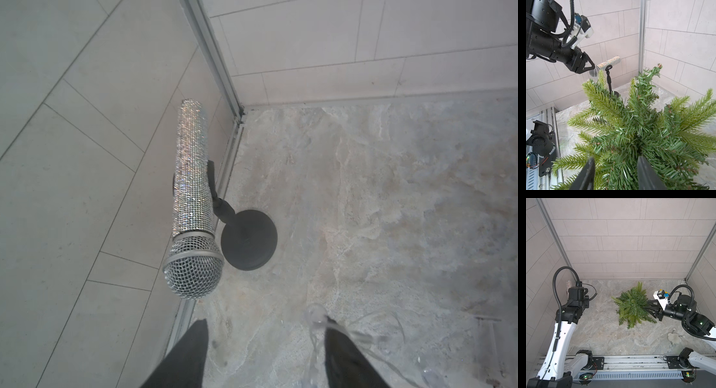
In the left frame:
Please tell me the depth of the black round-based stand @ (249, 239) as seen from the camera.
1: 15 cm
2: 26 cm
3: 70 cm
4: 42 cm
Answer:
4
Range to the glittery silver microphone @ (192, 188)?
1: 23 cm
2: 5 cm
3: 10 cm
Answer:
1
Please give distance of the glittery silver microphone @ (192, 188) from the black round-based stand @ (249, 239).
1: 22 cm
2: 36 cm
Answer:
1
Of the two, the spot at pixel (196, 135) and the spot at pixel (161, 66), which is closest to the camera?
1: the spot at pixel (196, 135)
2: the spot at pixel (161, 66)
Answer:
1
Judging by depth only, is the spot at pixel (344, 177) nearer to the viewer than the spot at pixel (413, 375)?
1: Yes
2: No
Answer:
2
Which would the camera see as farther away: the spot at pixel (426, 106) or the spot at pixel (53, 222)?
1: the spot at pixel (426, 106)
2: the spot at pixel (53, 222)
Answer:
1
Taking 100 cm as the threshold, is the spot at pixel (283, 36) beyond it from the camera?
1: No
2: Yes
Answer:
1
